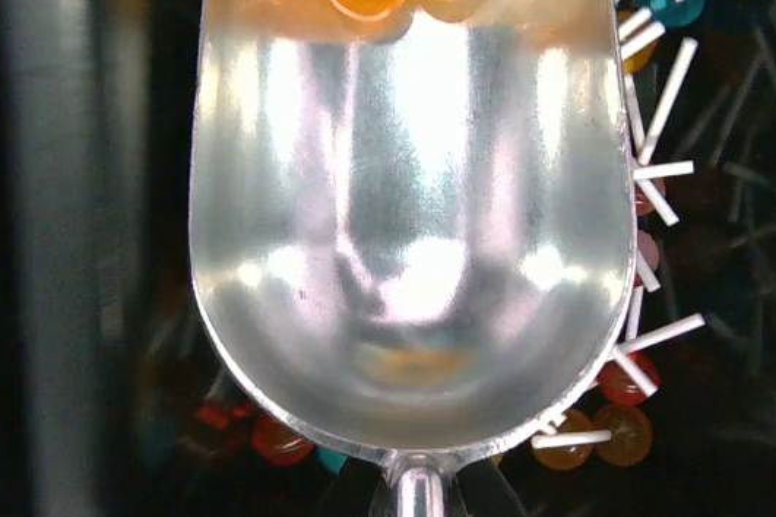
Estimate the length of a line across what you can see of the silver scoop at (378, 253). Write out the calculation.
Actual span ≈ 5.9 cm
Opposite edges: (193, 271), (634, 229)
Span in pixels = √((634 - 193)² + (271 - 229)²) = 443 px
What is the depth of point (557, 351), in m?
0.076
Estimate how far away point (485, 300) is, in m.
0.084
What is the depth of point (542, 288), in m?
0.082
